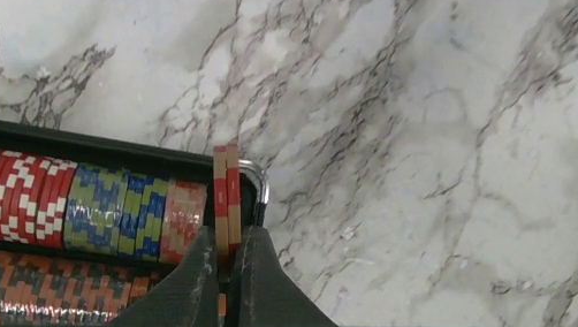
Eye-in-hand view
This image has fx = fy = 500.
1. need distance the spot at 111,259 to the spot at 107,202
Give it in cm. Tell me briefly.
Approximately 3.4 centimetres.
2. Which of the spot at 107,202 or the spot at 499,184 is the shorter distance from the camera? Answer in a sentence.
I'd say the spot at 107,202.
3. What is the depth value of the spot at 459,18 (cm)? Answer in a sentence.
The spot at 459,18 sits about 31.1 centimetres away.
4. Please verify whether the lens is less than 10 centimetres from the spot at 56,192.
No
